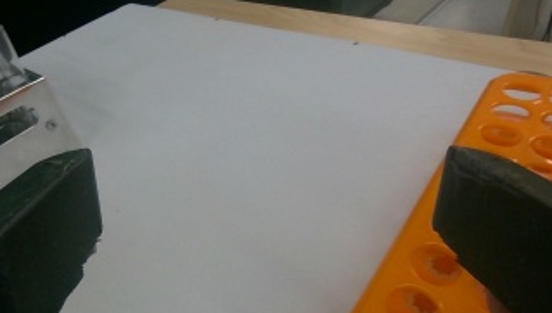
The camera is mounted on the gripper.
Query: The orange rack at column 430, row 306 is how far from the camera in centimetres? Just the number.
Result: 14.0
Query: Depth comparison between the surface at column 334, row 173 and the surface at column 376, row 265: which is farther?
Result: surface at column 334, row 173
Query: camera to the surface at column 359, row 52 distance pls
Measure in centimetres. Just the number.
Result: 38.4
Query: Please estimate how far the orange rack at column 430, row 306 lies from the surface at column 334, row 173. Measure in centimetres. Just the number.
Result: 13.1
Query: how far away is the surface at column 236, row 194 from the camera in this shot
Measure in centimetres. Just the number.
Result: 25.7
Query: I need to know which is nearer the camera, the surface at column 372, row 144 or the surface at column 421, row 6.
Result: surface at column 372, row 144
